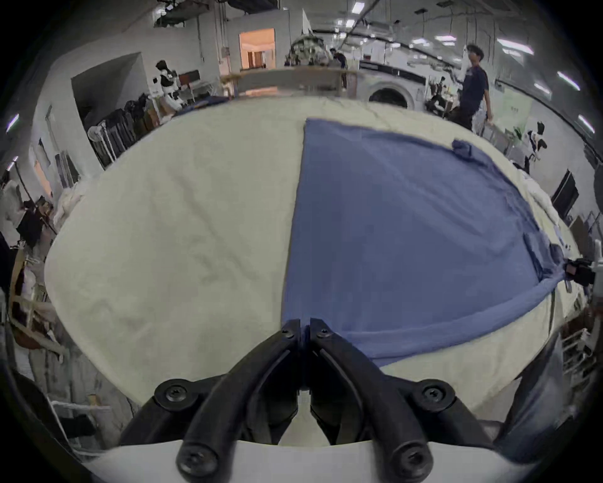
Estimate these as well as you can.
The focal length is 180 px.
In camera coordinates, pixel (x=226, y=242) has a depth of 7 in.
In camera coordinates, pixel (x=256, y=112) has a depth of 18 in.
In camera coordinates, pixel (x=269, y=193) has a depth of 9 in.
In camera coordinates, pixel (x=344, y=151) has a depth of 11 in.
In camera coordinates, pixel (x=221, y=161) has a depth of 11 in.
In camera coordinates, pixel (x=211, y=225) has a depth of 7 in.
